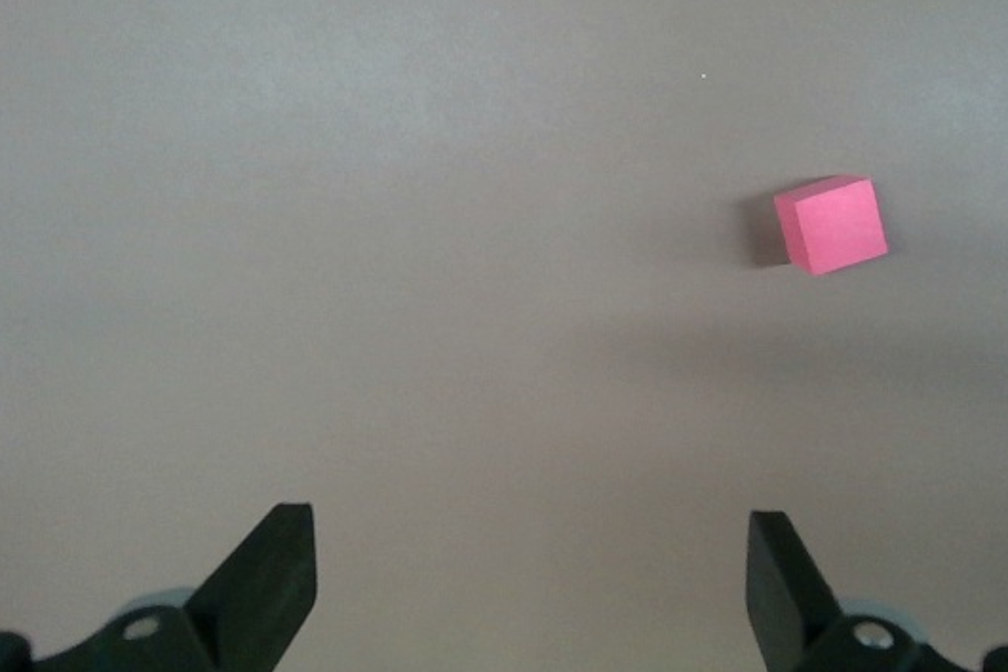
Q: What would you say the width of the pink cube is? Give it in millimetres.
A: 71 mm or so.
